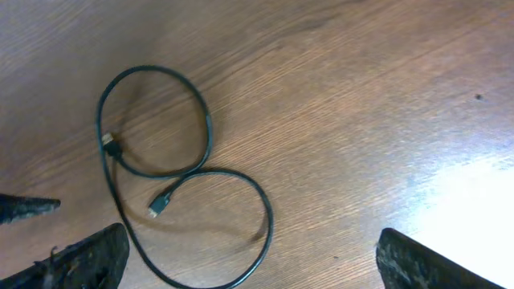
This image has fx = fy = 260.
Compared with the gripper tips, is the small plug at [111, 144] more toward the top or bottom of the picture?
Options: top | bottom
top
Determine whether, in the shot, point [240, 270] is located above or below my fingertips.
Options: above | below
below
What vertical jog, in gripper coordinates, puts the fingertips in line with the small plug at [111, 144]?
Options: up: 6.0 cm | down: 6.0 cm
down: 6.0 cm
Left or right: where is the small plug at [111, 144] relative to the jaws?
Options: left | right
left
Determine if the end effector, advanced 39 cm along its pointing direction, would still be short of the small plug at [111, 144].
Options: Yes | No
No
